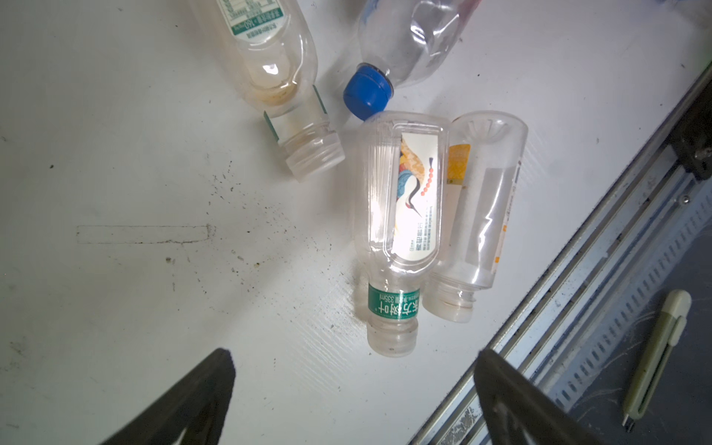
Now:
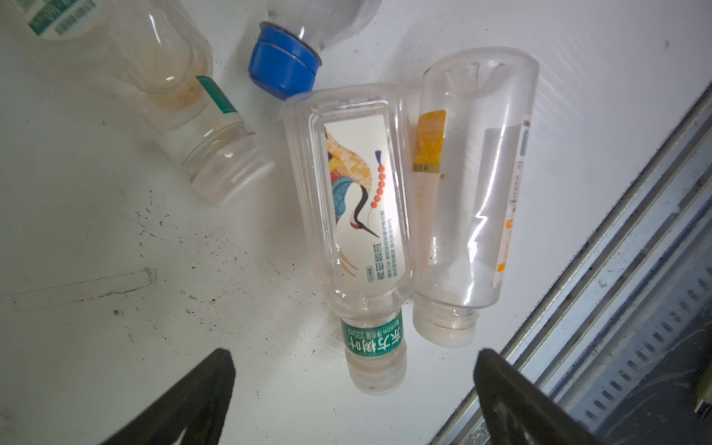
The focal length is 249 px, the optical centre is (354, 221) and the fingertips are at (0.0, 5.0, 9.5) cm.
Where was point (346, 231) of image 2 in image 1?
[402, 208]
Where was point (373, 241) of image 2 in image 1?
[418, 220]
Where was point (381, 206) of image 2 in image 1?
[427, 196]
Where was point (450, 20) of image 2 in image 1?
[467, 92]
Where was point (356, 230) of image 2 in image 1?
[408, 209]
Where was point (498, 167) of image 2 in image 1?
[500, 187]
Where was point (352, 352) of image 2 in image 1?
[378, 316]
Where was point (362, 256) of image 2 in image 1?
[408, 229]
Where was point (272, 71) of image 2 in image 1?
[363, 92]
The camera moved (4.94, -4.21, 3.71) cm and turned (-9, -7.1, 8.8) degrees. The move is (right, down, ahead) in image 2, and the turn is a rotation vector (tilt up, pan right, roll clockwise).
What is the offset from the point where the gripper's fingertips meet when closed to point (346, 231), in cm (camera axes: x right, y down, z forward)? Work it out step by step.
Match in image 1: (402, 208)
Lens distortion: small
Corrected for the turn = (402, 208) rotated by (9, 7.1, -8.8) degrees = (431, 157)
Parallax in x = 431 - 346 = 85 px
Pixels from centre = 431 - 354 = 77 px
Depth = (focal length * move right - pixels from centre * move ahead) / parallax = (249 * 4.94 - 77 * 3.71) / 85 = (1230.06 - 285.67) / 85 = 944.39 / 85 = 11.1 cm
Right of the camera = (x - centre x) * depth / focal length = (346 - 354) * 11.1 / 249 = -0.4 cm
Down from the camera = (y - centre y) * depth / focal length = (231 - 221) * 11.1 / 249 = 0.4 cm
From the fingertips = (right, down, depth) - fingertips = (-0.4, 0.4, 11.1) - (0.0, 5.0, 9.5) = (-0.4, -4.6, 1.6) cm
Between the fingers? no
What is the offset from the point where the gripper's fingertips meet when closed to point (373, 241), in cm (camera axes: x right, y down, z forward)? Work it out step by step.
Match in image 1: (418, 220)
Lens distortion: small
Corrected for the turn = (418, 220) rotated by (9, 7.1, -8.8) degrees = (449, 167)
Parallax in x = 449 - 373 = 76 px
Pixels from centre = 449 - 354 = 95 px
Depth = (focal length * move right - pixels from centre * move ahead) / parallax = (249 * 4.94 - 95 * 3.71) / 76 = (1230.06 - 352.45) / 76 = 877.61 / 76 = 11.5 cm
Right of the camera = (x - centre x) * depth / focal length = (373 - 354) * 11.5 / 249 = 0.9 cm
Down from the camera = (y - centre y) * depth / focal length = (241 - 221) * 11.5 / 249 = 0.9 cm
From the fingertips = (right, down, depth) - fingertips = (0.9, 0.9, 11.5) - (0.0, 5.0, 9.5) = (0.9, -4.1, 2.0) cm
Between the fingers? no
